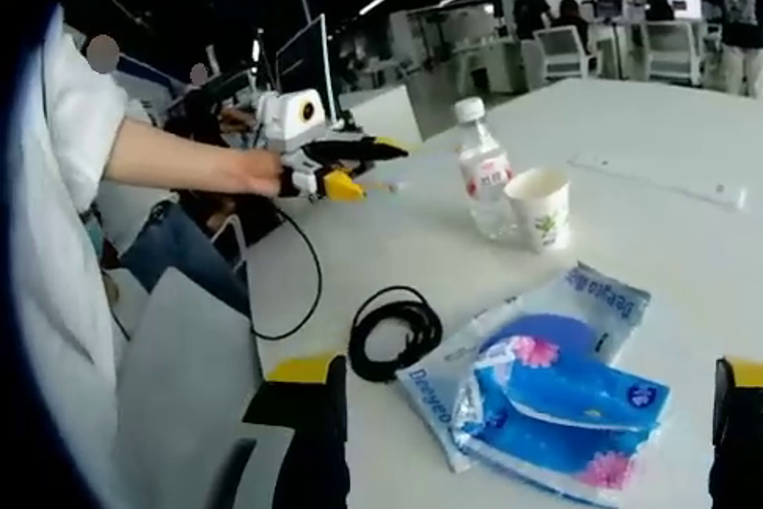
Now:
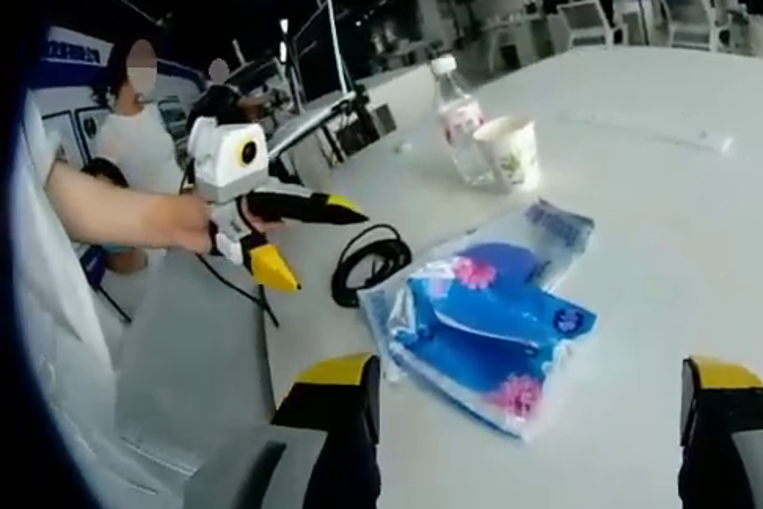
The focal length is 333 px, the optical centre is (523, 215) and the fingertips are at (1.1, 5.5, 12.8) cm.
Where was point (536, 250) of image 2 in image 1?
[589, 321]
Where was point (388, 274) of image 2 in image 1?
[424, 349]
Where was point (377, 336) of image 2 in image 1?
[432, 423]
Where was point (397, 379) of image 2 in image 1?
[468, 468]
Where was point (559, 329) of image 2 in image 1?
[634, 404]
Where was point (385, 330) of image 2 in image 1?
[444, 419]
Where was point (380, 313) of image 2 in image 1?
[430, 397]
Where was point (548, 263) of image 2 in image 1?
[606, 336]
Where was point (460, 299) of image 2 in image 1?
[529, 383]
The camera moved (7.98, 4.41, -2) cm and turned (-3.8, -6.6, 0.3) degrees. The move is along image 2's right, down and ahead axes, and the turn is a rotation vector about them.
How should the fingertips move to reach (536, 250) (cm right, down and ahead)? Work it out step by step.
In image 1: (589, 321)
Lens distortion: small
Corrected for the turn = (589, 321) rotated by (3.8, 6.6, -0.3) degrees = (629, 299)
Parallax in x = 629 - 536 = 93 px
Pixels from centre = 629 - 523 = 106 px
Depth = (focal length · move right - pixels from centre · move ahead) / parallax = (333 · 7.98 - 106 · (-2)) / 93 = (2657.34 - (-212)) / 93 = 2869.34 / 93 = 30.9 cm
Right of the camera = (x - centre x) · depth / focal length = (536 - 523) · 30.9 / 333 = 1.2 cm
Down from the camera = (y - centre y) · depth / focal length = (250 - 215) · 30.9 / 333 = 3.2 cm
From the fingertips = (right, down, depth) - fingertips = (1.2, 3.2, 30.9) - (1.1, 5.5, 12.8) = (0.1, -2.3, 18.1) cm
Between the fingers? no
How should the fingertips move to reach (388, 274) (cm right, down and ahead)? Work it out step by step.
In image 1: (424, 349)
Lens distortion: large, but it mostly cancels out here
Corrected for the turn = (424, 349) rotated by (3.8, 6.6, -0.3) degrees = (467, 321)
Parallax in x = 467 - 388 = 79 px
Pixels from centre = 467 - 523 = -56 px
Depth = (focal length · move right - pixels from centre · move ahead) / parallax = (333 · 7.98 - (-56) · (-2)) / 79 = (2657.34 - 112) / 79 = 2545.34 / 79 = 32.2 cm
Right of the camera ≈ -14.1 cm
Down from the camera ≈ 6.1 cm
From the fingertips = (right, down, depth) - fingertips = (-14.1, 6.1, 32.2) - (1.1, 5.5, 12.8) = (-15.2, 0.6, 19.4) cm
Between the fingers? no
